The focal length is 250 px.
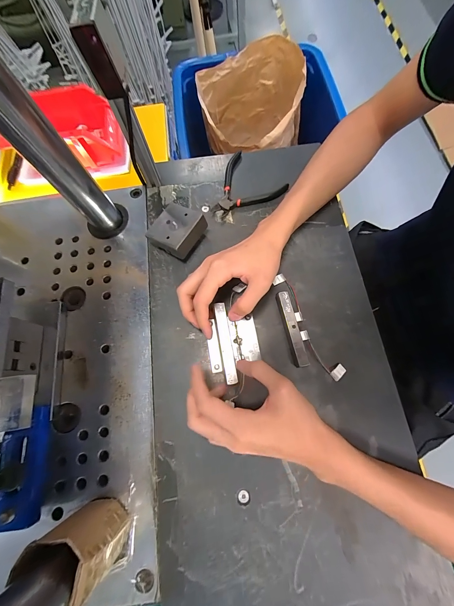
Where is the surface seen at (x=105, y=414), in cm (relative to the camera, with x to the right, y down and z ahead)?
(-14.7, 13.5, 32.0)

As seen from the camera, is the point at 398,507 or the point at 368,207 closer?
the point at 398,507

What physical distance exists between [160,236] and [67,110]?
38.3cm

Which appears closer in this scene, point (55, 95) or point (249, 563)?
point (249, 563)

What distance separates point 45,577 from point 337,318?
36.8cm

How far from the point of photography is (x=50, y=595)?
19.3 centimetres

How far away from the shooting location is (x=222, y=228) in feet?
1.269

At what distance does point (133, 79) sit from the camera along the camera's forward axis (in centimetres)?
107.0

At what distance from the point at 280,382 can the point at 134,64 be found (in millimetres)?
1387

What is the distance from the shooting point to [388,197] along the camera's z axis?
1.646 ft

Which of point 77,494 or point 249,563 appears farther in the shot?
point 77,494

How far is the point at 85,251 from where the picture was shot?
1.277 ft

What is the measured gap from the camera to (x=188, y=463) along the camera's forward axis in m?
0.297

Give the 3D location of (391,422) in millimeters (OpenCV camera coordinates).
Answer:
(201, 144, 302)

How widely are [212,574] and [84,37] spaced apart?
0.492 metres

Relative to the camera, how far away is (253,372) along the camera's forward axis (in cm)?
27.5

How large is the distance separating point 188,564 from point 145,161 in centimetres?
49.5

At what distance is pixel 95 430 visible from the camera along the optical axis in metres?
0.316

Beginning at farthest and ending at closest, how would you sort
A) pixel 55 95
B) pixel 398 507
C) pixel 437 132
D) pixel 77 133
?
pixel 55 95
pixel 77 133
pixel 437 132
pixel 398 507

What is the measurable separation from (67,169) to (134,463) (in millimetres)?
348

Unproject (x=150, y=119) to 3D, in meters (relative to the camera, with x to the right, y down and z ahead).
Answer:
(-0.176, -0.427, 0.589)

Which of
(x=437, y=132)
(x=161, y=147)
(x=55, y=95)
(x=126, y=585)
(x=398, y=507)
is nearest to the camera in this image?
(x=398, y=507)

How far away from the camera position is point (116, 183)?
0.512m
